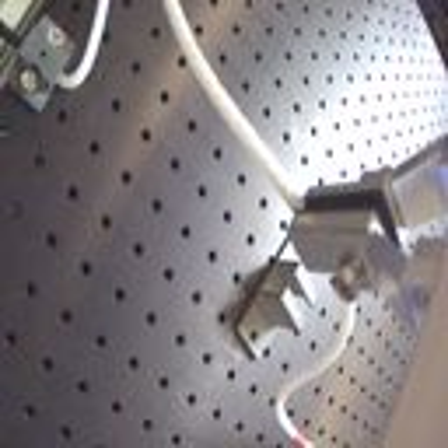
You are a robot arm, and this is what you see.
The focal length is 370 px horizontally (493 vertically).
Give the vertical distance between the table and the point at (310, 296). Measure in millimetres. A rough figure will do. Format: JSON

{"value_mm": 26}

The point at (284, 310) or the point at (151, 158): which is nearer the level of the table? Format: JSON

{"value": "point at (151, 158)"}

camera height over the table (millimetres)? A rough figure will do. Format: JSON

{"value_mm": 222}

